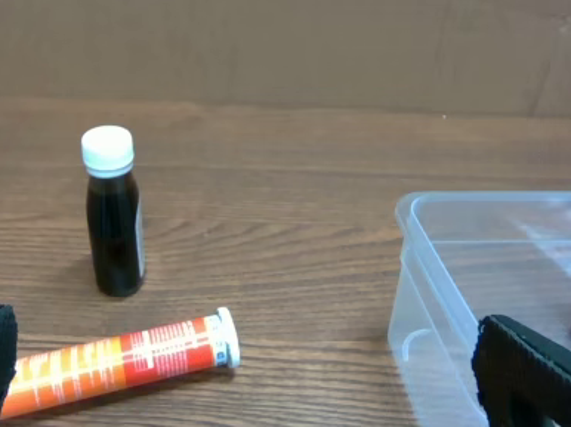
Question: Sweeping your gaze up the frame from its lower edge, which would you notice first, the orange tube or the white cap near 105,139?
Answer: The orange tube

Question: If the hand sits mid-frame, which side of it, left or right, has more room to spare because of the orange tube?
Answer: Right

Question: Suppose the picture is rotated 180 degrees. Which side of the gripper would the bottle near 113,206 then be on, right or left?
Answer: Right

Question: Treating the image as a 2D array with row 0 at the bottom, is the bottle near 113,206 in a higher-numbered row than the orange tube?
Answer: Yes

